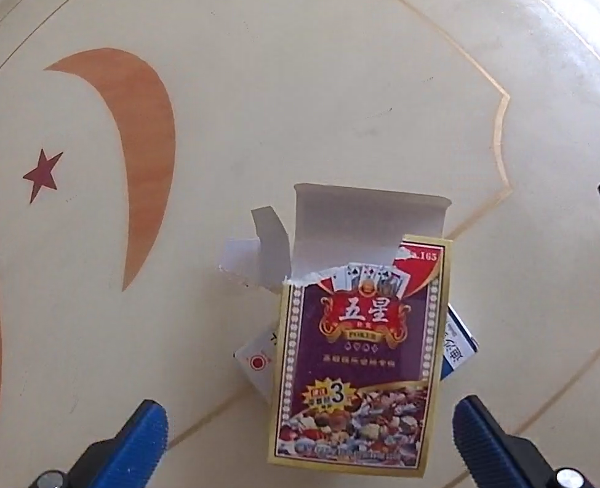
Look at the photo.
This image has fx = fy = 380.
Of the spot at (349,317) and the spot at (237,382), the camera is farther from the spot at (237,382).
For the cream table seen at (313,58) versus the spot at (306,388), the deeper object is the cream table seen at (313,58).
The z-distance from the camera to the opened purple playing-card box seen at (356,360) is 0.121 metres.
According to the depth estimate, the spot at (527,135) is 0.171 metres from the camera.
